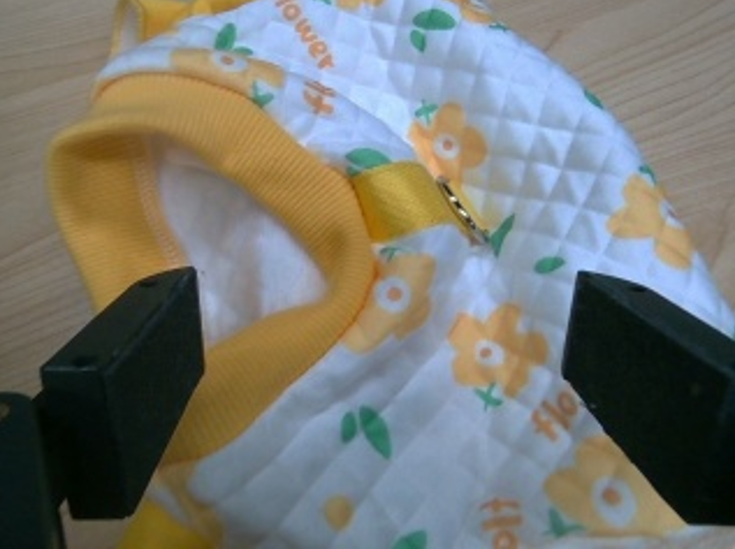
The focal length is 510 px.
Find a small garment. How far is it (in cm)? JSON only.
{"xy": [335, 147], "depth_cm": 13.3}
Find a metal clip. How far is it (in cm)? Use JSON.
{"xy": [481, 237], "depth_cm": 15.6}
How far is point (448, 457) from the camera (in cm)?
12.4
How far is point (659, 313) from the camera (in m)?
0.076
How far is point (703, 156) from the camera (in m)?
0.187
